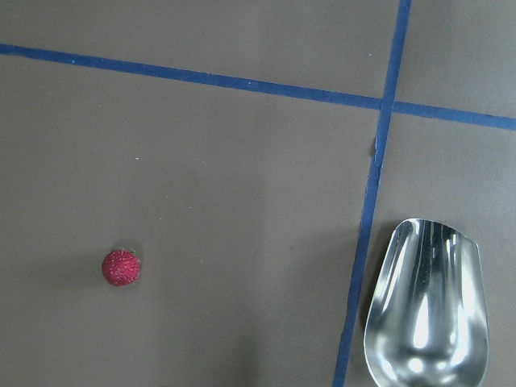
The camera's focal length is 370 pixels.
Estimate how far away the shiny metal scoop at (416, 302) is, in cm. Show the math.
Physical size: about 9.5 cm
Edges: (371, 302), (484, 302)
Apparent size = 484 - 371 = 113 px
Depth = focal length * physical size / apparent size = 370 * 9.5 / 113 = 31.1 cm
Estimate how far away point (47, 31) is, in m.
0.34
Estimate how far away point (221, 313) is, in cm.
34.0
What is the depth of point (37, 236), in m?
0.35
